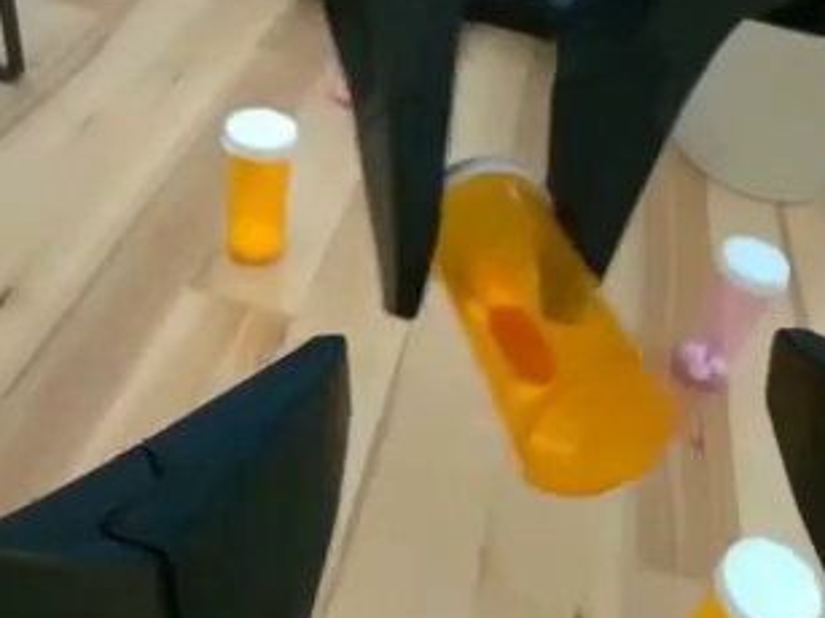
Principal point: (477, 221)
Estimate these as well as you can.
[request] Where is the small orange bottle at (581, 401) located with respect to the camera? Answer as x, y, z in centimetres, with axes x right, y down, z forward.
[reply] 1.5, 2.7, 12.8
